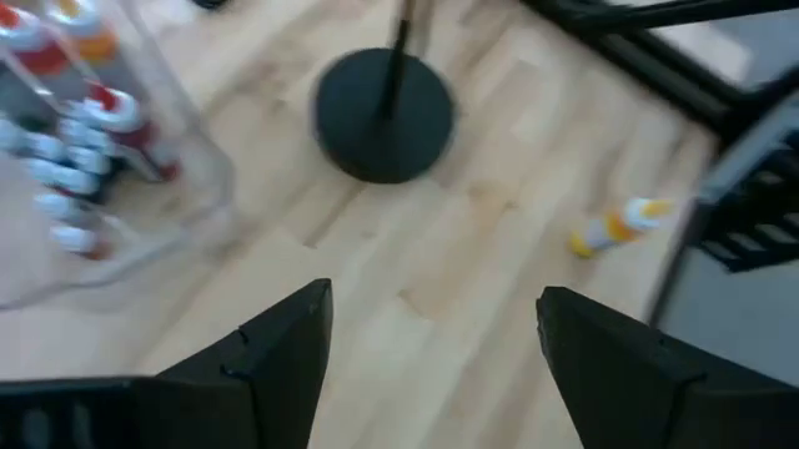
[request] Which vertical rule-of-thirds line is the bottle seen at (614,230) farther from: left or right?
[reply] left
[request] After exchanging the two side halves of this picture, would the right half contain the bottle seen at (614,230)?
[reply] no
[request] Viewed upside down, would the white cap seen at (90,160) look lower in the photo than the bottle seen at (614,230)?
[reply] yes
